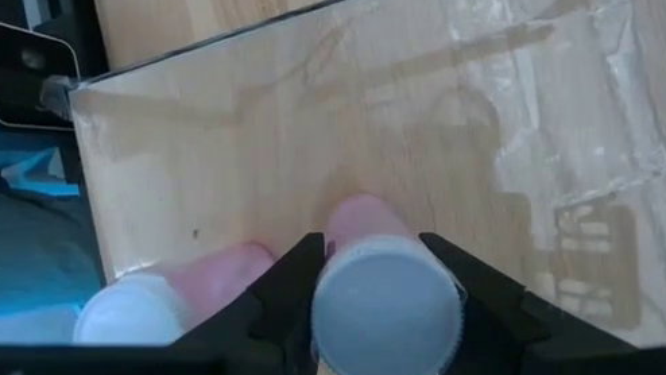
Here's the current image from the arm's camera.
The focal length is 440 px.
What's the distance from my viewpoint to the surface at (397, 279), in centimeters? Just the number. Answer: 7.4
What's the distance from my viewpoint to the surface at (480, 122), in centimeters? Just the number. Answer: 13.0
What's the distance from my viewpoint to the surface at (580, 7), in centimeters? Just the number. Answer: 12.1
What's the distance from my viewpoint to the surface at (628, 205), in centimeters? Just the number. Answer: 12.3
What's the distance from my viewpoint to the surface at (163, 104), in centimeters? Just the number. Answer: 15.6
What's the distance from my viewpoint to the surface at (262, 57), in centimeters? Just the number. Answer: 14.6
